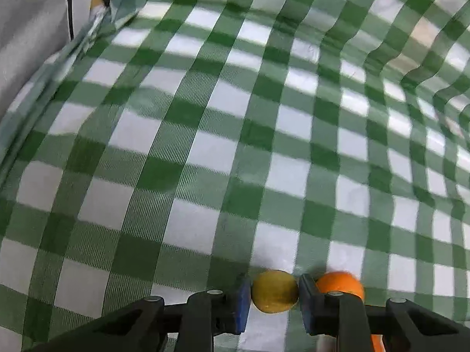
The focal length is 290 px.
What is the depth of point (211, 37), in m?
0.251
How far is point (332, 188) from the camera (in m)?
0.237
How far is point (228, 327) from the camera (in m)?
0.100
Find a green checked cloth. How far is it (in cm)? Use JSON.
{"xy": [388, 119], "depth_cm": 29.5}
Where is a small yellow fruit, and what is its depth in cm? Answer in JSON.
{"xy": [274, 288], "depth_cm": 14.8}
